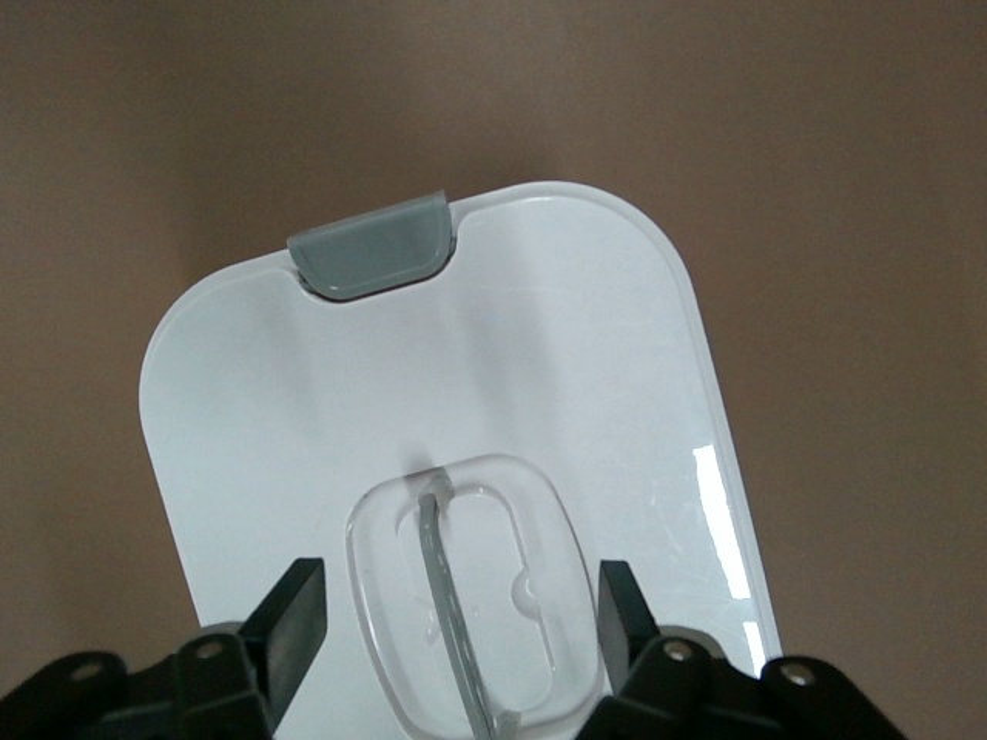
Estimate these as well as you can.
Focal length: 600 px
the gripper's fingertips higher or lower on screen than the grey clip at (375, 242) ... Lower.
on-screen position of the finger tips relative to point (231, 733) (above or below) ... Above.
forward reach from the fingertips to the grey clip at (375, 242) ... 7.4 cm.
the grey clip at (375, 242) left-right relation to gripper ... Left.
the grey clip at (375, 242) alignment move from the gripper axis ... Left: 3.7 cm; up: 10.7 cm.
